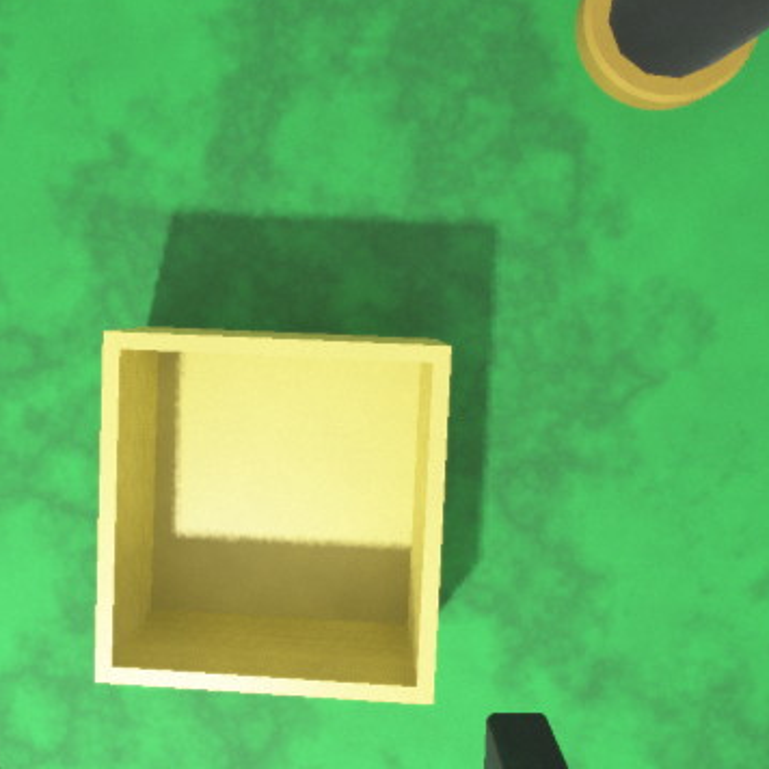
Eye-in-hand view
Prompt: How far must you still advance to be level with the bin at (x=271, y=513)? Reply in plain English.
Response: That'd be 33.6 centimeters.

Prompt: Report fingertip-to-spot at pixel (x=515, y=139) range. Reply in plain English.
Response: Something like 39.8 centimeters.

